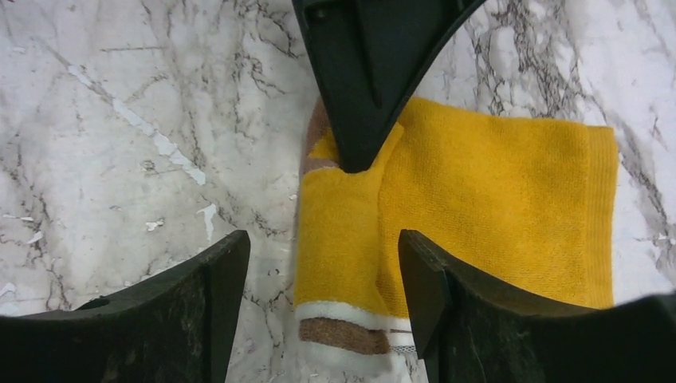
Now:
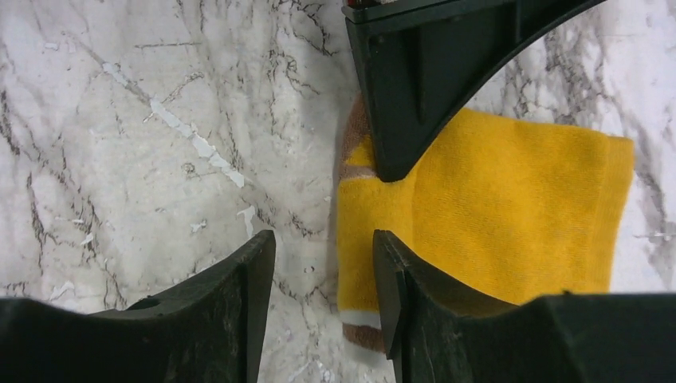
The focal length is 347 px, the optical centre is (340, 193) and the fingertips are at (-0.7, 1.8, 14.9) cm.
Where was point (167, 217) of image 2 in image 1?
[121, 215]
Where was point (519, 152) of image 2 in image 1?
[495, 146]
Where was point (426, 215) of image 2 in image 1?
[397, 212]
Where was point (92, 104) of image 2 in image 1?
[53, 104]
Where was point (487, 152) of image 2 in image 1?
[458, 144]
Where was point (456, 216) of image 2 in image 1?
[430, 213]
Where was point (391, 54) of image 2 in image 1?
[336, 33]
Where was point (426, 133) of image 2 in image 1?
[384, 118]
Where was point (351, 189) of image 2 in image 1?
[313, 181]
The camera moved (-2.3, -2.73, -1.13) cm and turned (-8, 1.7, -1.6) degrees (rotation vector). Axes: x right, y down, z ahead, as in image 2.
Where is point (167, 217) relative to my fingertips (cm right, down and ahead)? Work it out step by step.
Same point in image 1: (121, 215)
Lens distortion: small
Corrected for the turn = (121, 215) rotated by (8, -1.7, 1.6) degrees = (106, 160)
Disparity in x = 106 - 167 = -61 px
Pixels from centre = 106 - 340 = -234 px
Depth = (focal length * move right - pixels from centre * move ahead) / disparity = (347 * (-2.3) - (-234) * (-1.13)) / (-61) = (-798.1 - 264.42) / (-61) = -1062.52 / (-61) = 17.4 cm
Right of the camera = (x - centre x) * depth / focal length = (167 - 340) * 17.4 / 347 = -8.7 cm
Down from the camera = (y - centre y) * depth / focal length = (217 - 193) * 17.4 / 347 = 1.2 cm
From the fingertips = (right, down, depth) - fingertips = (-8.7, 1.2, 17.4) - (-0.7, 1.8, 14.9) = (-8.0, -0.6, 2.5) cm
Between the fingers? no
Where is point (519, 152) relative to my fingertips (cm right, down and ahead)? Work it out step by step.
Same point in image 1: (495, 146)
Lens distortion: small
Corrected for the turn = (495, 146) rotated by (8, -1.7, 1.6) degrees = (489, 101)
Disparity in y = 101 - 152 = -51 px
Pixels from centre = 101 - 193 = -92 px
Depth = (focal length * move down - pixels from centre * move ahead) / disparity = (347 * (-2.73) - (-92) * (-1.13)) / (-51) = (-947.31 - 103.96) / (-51) = -1051.27 / (-51) = 20.6 cm
Right of the camera = (x - centre x) * depth / focal length = (519 - 340) * 20.6 / 347 = 10.6 cm
Down from the camera = (y - centre y) * depth / focal length = (152 - 193) * 20.6 / 347 = -2.4 cm
From the fingertips = (right, down, depth) - fingertips = (10.6, -2.4, 20.6) - (-0.7, 1.8, 14.9) = (11.3, -4.2, 5.7) cm
Between the fingers? no
